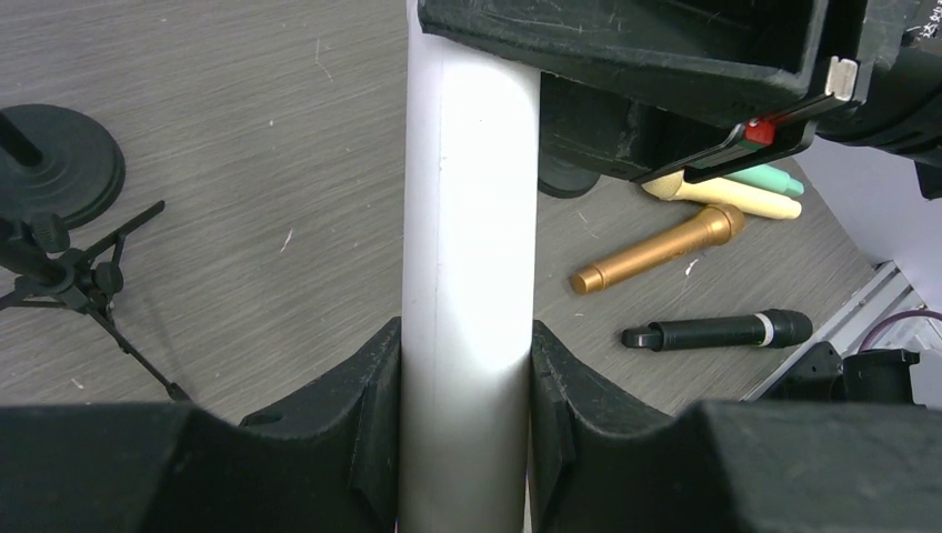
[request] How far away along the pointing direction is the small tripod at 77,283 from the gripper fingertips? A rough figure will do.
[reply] 4 inches
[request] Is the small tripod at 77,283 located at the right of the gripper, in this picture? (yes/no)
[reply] no
